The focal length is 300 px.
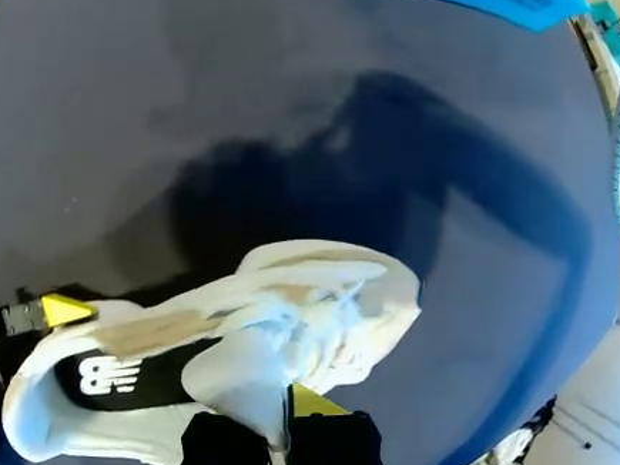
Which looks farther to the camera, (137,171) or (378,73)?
(378,73)

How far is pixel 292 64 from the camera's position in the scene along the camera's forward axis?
0.218 m

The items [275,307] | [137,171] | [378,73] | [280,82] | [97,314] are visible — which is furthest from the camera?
[378,73]

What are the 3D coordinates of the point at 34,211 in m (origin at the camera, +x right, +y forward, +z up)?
(-0.220, 0.168, 0.027)

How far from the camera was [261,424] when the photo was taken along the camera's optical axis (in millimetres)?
80

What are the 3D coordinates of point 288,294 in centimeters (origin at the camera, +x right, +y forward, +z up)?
(-1.0, 14.2, -3.0)

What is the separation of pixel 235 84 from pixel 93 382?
0.245 m

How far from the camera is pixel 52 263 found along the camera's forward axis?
0.571ft

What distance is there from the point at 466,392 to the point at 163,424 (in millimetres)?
326

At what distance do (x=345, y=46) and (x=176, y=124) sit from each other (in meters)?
0.158

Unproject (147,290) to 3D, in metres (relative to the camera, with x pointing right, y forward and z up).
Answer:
(-0.121, 0.198, -0.041)

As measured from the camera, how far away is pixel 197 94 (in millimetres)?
200

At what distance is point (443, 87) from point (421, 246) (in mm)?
163

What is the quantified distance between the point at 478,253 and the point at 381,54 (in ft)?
0.697

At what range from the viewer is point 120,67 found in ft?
0.595

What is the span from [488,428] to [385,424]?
0.208 m

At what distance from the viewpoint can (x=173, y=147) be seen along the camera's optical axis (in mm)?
198

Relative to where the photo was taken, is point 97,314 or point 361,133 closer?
point 97,314

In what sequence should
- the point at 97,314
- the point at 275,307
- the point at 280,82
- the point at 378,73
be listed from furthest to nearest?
the point at 378,73 → the point at 280,82 → the point at 97,314 → the point at 275,307

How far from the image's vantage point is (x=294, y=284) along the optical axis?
0.150 metres

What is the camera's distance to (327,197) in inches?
9.05

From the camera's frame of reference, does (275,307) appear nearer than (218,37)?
Yes

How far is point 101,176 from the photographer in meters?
0.184
